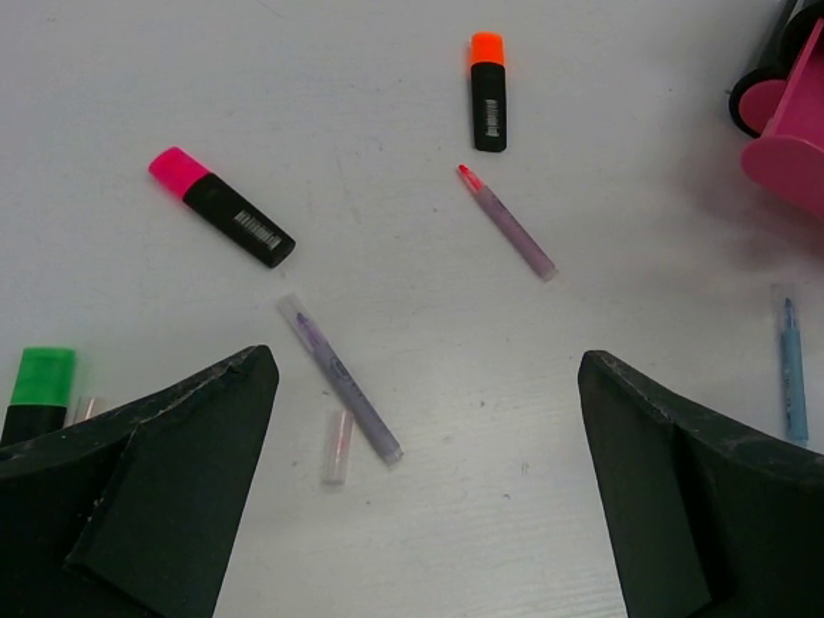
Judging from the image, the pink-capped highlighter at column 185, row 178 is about 11 cm long.
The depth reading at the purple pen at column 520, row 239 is 39 cm.
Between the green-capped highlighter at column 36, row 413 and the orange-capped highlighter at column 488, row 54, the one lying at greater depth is the orange-capped highlighter.
